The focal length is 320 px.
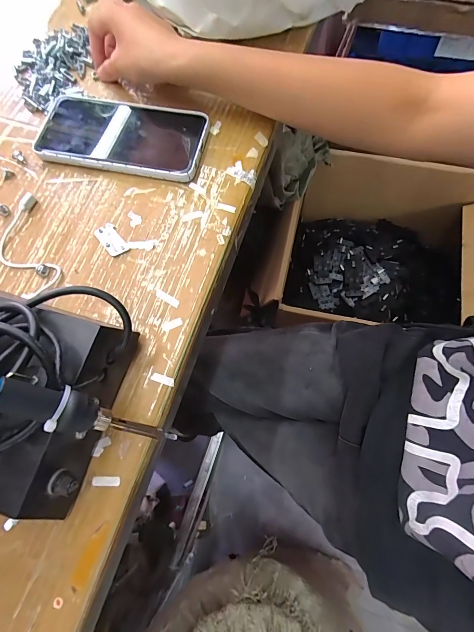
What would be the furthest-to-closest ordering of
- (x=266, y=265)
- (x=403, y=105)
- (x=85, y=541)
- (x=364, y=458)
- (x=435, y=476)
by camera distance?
1. (x=266, y=265)
2. (x=364, y=458)
3. (x=435, y=476)
4. (x=403, y=105)
5. (x=85, y=541)

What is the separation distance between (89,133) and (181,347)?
9.38 inches

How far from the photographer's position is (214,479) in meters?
0.964

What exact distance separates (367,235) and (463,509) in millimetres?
798

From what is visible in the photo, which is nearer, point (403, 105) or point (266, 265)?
point (403, 105)

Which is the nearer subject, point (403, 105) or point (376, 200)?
point (403, 105)

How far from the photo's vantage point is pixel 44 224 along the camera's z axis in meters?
0.304

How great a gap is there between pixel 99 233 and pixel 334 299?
0.730 m

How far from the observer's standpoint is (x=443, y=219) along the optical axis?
2.875ft

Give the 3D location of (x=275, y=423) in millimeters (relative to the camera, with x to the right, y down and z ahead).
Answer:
(56, 156, 466)

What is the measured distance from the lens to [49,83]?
351 millimetres

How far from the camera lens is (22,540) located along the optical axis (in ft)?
0.739

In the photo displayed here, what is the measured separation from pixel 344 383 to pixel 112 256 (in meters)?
0.328

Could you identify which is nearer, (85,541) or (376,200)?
(85,541)

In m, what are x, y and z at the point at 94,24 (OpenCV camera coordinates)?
(-0.140, -0.286, 0.314)

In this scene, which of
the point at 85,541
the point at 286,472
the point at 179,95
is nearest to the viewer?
the point at 85,541

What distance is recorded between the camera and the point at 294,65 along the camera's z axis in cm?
27.5

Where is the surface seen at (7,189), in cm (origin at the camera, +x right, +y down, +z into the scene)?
(-22.8, -12.6, 31.9)

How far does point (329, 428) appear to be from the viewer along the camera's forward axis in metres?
0.453

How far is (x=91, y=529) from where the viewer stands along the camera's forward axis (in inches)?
8.83

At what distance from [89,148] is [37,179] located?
62 millimetres

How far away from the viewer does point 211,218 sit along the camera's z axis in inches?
11.73

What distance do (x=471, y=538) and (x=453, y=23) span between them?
0.808m
